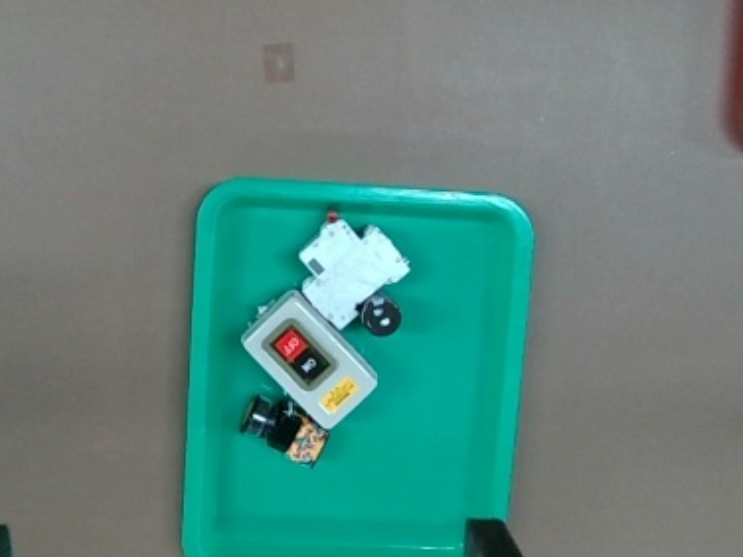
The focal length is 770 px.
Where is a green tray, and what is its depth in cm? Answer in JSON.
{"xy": [417, 465], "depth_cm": 64.3}
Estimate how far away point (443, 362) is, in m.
0.633
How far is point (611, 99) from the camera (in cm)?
61.5
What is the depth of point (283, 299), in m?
0.585
